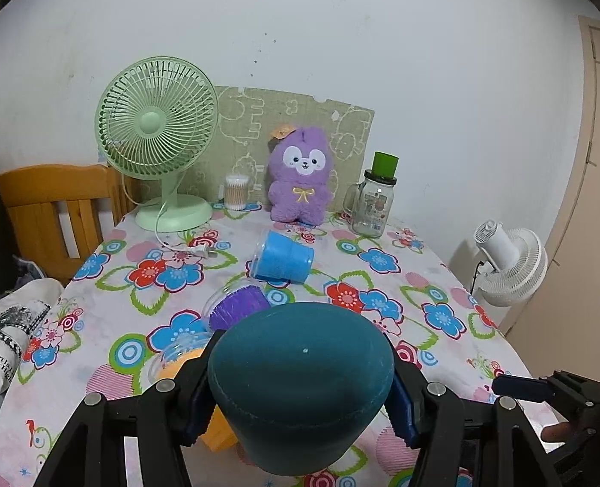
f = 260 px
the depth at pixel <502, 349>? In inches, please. 12.0
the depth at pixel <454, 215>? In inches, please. 30.2
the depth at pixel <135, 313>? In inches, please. 10.8
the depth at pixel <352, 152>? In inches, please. 24.7
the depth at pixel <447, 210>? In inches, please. 29.7
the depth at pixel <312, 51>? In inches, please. 19.3
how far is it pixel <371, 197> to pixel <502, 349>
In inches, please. 15.5
